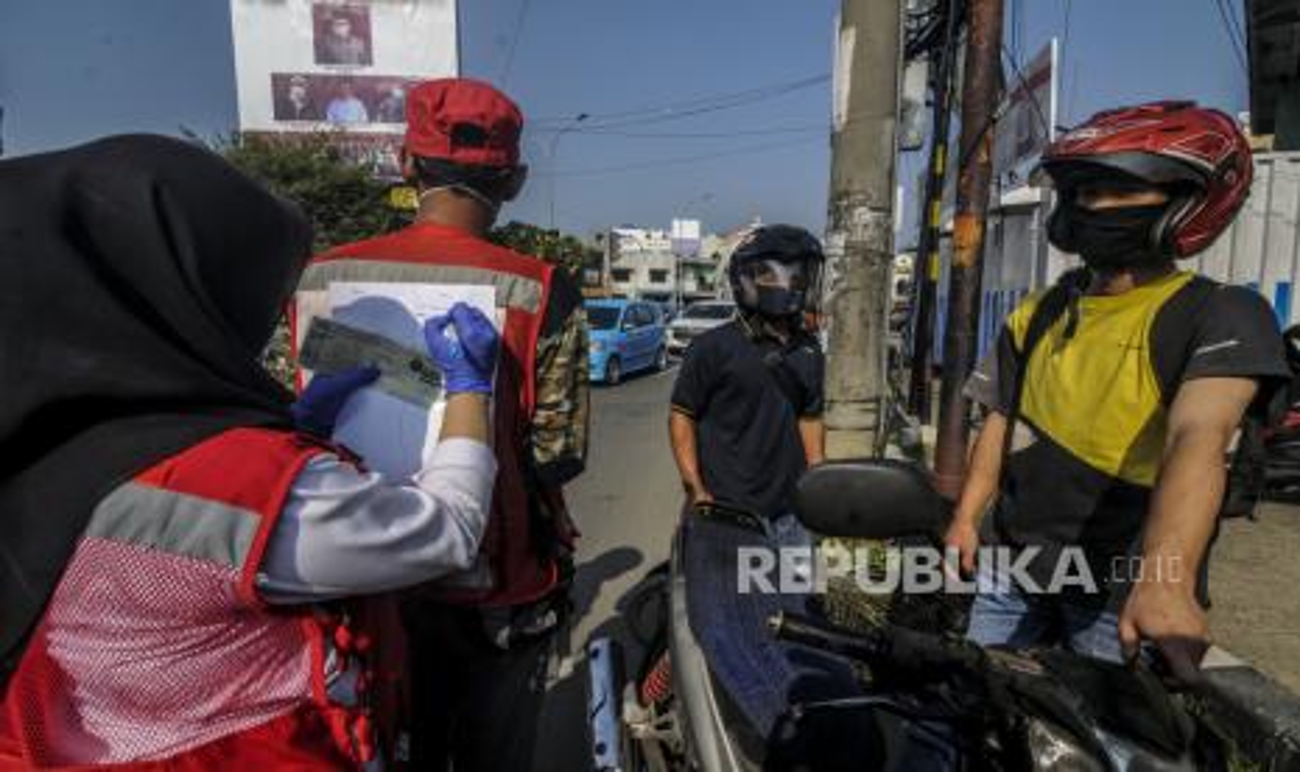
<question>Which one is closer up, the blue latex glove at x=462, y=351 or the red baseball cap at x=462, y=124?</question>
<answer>The blue latex glove.</answer>
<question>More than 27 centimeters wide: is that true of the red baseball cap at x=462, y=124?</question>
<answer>No.</answer>
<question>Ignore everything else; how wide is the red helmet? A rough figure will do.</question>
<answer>Approx. 25 centimeters.</answer>
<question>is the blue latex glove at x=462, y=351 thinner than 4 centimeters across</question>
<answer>No.</answer>
